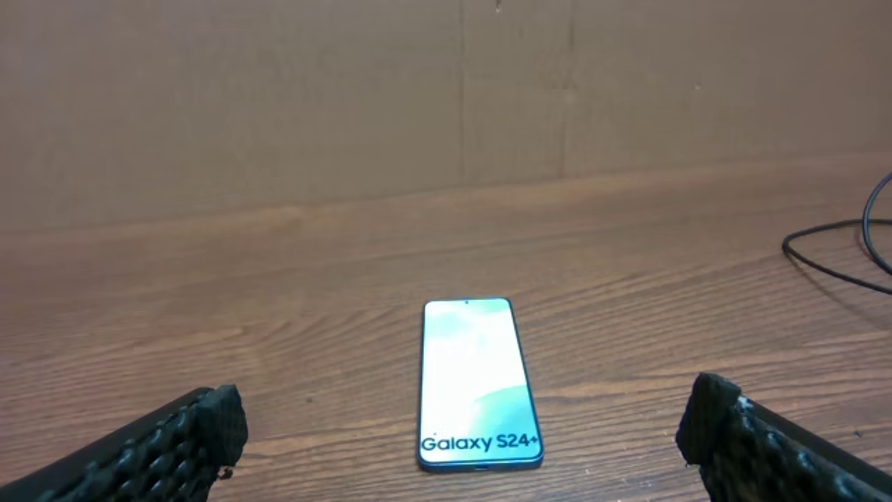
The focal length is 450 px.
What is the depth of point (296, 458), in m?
0.278
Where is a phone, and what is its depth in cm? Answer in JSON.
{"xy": [478, 423], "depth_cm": 28.6}
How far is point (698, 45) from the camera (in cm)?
60.7
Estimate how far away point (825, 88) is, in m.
0.669
